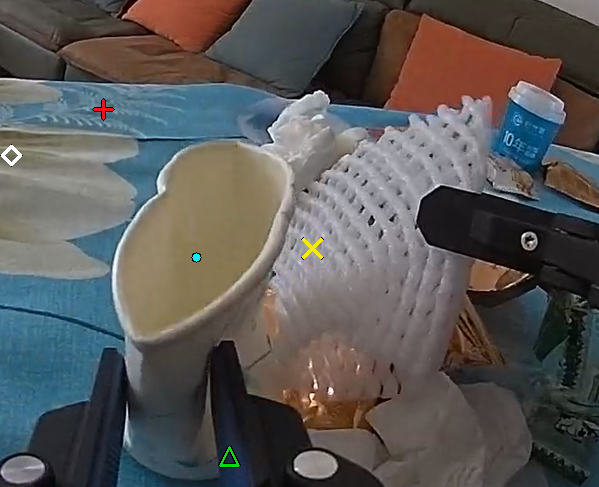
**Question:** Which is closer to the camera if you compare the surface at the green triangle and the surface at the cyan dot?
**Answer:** the surface at the green triangle

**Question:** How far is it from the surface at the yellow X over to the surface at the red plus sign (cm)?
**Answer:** 22.3 centimeters

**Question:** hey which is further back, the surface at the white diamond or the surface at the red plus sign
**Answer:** the surface at the red plus sign

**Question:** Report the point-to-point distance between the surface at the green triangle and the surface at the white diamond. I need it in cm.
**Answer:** 24.0 centimeters

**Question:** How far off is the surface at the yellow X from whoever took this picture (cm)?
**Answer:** 19.8 centimeters

